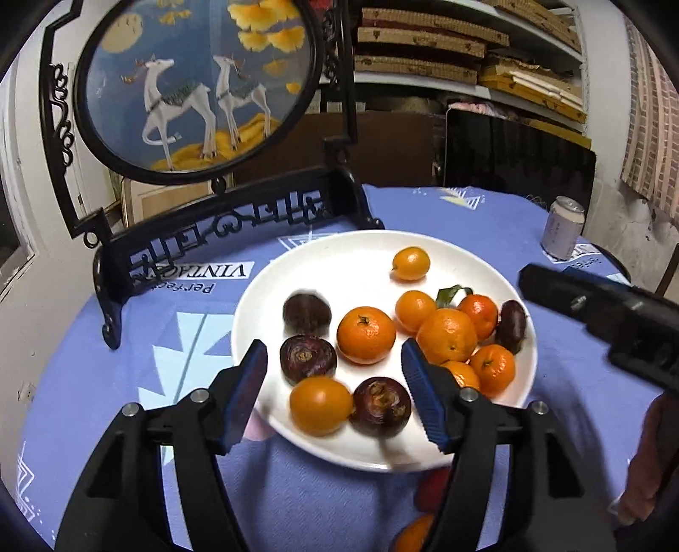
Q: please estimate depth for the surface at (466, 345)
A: 16.1 cm
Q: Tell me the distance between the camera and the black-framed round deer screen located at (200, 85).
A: 20.0 cm
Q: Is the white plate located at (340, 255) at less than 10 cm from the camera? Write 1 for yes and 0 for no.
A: 0
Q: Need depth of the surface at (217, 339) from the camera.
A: 22.5 cm
